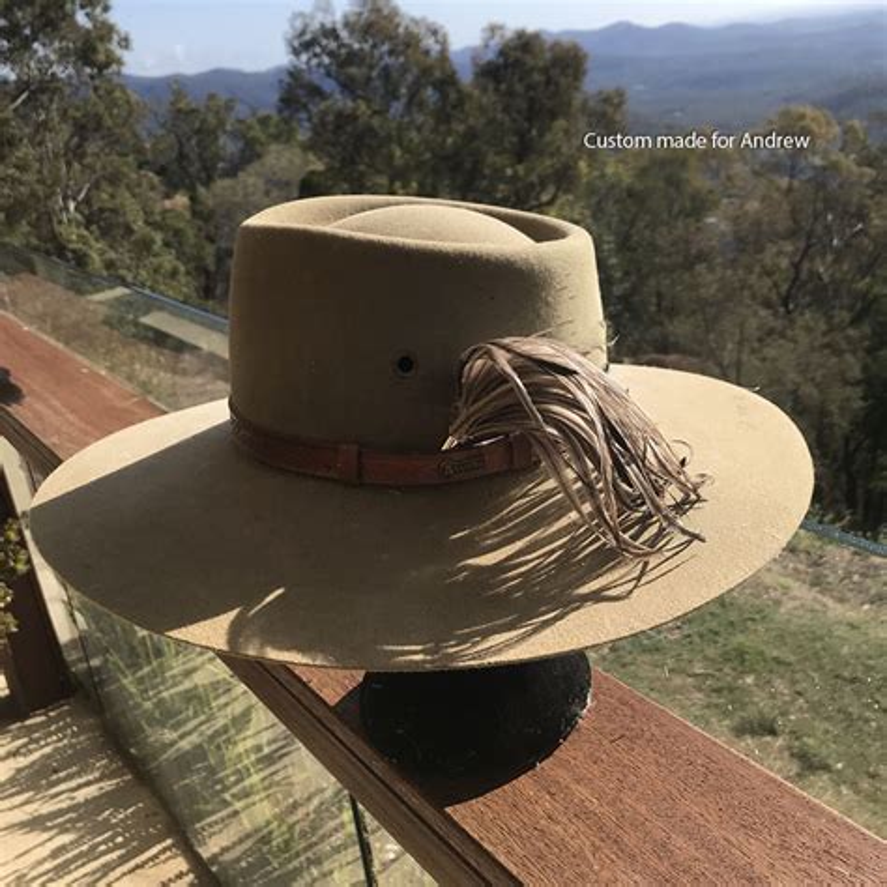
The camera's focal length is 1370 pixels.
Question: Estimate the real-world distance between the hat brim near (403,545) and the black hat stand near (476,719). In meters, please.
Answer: roughly 0.111 meters

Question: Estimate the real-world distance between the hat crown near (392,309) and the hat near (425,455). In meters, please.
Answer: roughly 0.074 meters

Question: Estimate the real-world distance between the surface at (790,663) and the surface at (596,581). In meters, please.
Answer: roughly 0.366 meters

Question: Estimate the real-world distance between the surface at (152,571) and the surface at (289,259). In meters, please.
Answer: roughly 0.171 meters

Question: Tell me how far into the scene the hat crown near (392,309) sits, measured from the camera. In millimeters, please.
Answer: roughly 664 millimeters

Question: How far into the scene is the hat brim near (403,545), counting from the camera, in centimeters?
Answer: roughly 66.7 centimeters

